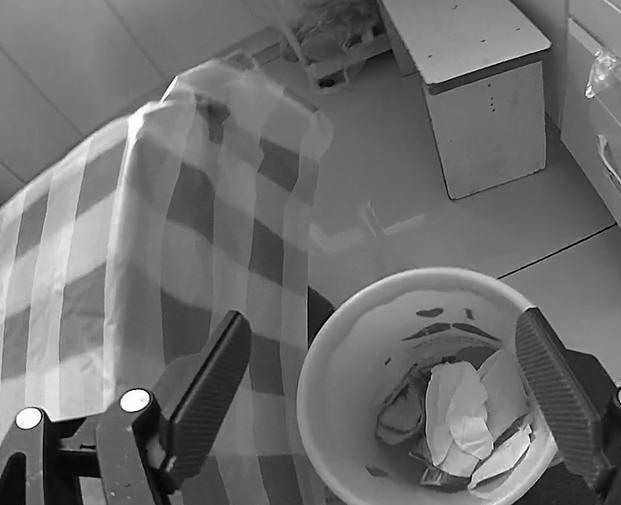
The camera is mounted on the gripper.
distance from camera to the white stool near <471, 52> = 420 millimetres
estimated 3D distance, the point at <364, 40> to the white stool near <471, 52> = 416 millimetres
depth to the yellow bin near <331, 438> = 339 millimetres
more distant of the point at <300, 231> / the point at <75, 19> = the point at <75, 19>
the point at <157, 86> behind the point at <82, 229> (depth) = 790 millimetres
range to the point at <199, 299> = 309 millimetres
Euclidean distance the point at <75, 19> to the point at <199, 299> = 976 millimetres
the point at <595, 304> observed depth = 468 millimetres
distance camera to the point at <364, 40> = 771 millimetres
